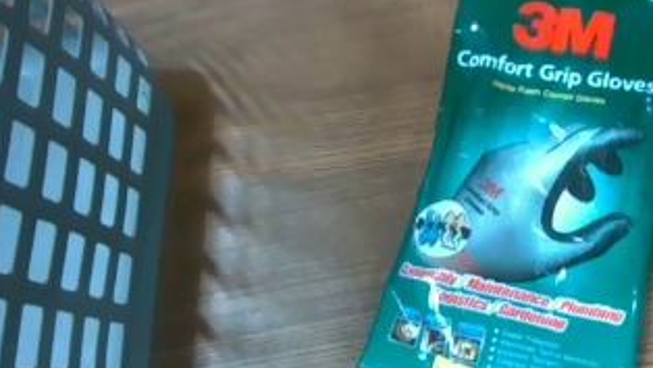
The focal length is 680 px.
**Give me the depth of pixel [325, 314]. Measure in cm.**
Estimated at 38.6 centimeters.

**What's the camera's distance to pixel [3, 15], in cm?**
Around 30.4 centimeters.

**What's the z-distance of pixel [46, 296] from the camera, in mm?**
Around 318 millimeters.

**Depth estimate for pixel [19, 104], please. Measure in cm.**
I'd estimate 30.9 centimeters.

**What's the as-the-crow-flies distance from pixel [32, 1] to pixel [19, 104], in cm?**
The distance is about 5.0 centimeters.

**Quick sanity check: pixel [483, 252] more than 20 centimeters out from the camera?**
Yes.

